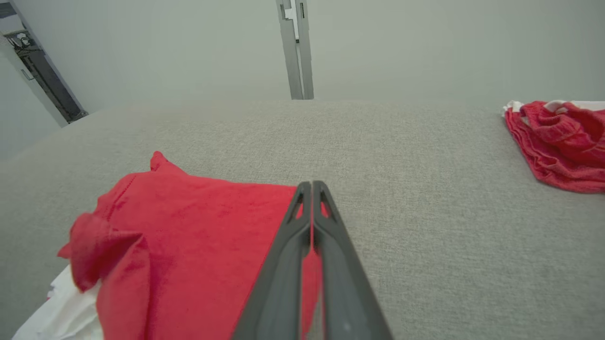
(1) Where in the image can you see a bunched garment? It may not be in the frame, in which case answer 'can't see it'.
Solution: (557, 146)
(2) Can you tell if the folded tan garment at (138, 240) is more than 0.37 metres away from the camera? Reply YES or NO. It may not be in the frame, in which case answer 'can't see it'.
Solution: can't see it
